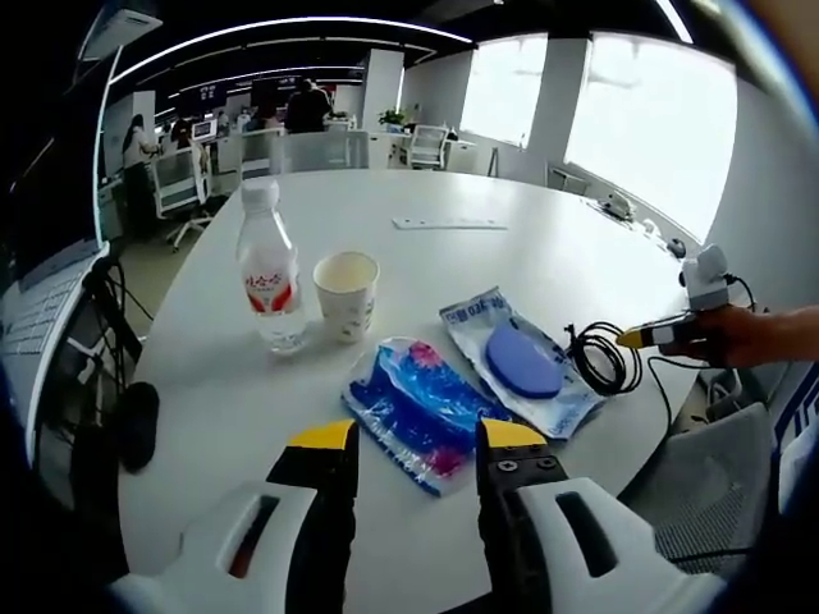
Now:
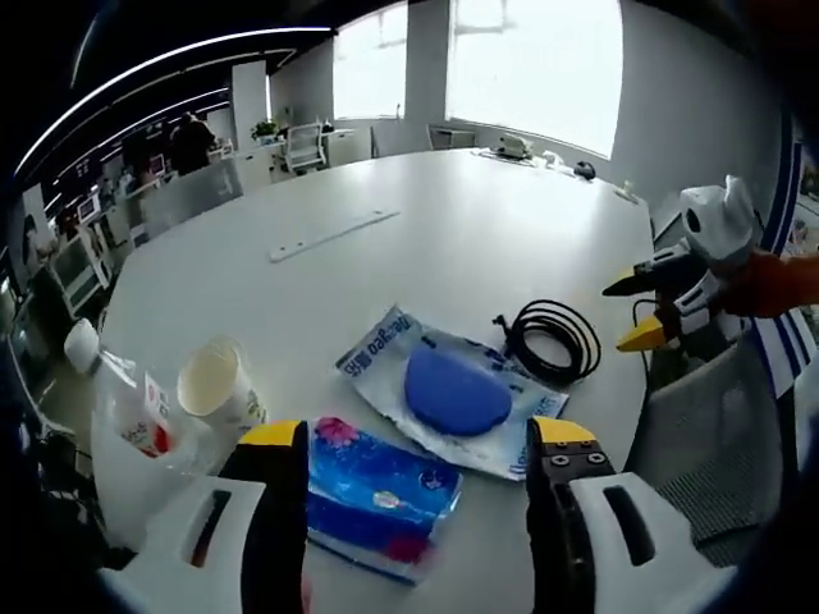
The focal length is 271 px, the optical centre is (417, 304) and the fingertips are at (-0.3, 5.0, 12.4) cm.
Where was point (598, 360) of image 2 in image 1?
[636, 386]
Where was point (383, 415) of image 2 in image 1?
[466, 356]
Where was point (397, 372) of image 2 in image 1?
[484, 334]
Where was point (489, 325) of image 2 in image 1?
[561, 330]
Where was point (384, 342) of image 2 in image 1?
[481, 309]
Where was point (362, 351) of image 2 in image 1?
[463, 309]
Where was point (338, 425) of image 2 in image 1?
[428, 351]
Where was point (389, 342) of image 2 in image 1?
[485, 311]
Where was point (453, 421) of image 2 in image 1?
[516, 381]
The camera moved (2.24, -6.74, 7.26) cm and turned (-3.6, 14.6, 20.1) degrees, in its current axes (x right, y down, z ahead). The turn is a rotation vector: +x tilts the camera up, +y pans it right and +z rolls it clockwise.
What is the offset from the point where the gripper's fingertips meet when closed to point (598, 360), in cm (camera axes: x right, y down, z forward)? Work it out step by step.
Same point in image 1: (636, 386)
Lens distortion: too large to triangulate
Depth ~ 25.2 cm
Right of the camera ~ 20.4 cm
Down from the camera ~ 6.2 cm
Offset = (right, down, depth) - fingertips = (20.4, 6.2, 25.2) - (-0.3, 5.0, 12.4) = (20.7, 1.2, 12.8) cm
Between the fingers? no
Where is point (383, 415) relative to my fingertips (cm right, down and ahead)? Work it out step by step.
Same point in image 1: (466, 356)
Lens distortion: too large to triangulate
Depth ~ 22.6 cm
Right of the camera ~ -3.1 cm
Down from the camera ~ 9.8 cm
Offset = (right, down, depth) - fingertips = (-3.1, 9.8, 22.6) - (-0.3, 5.0, 12.4) = (-2.8, 4.8, 10.2) cm
Between the fingers? no
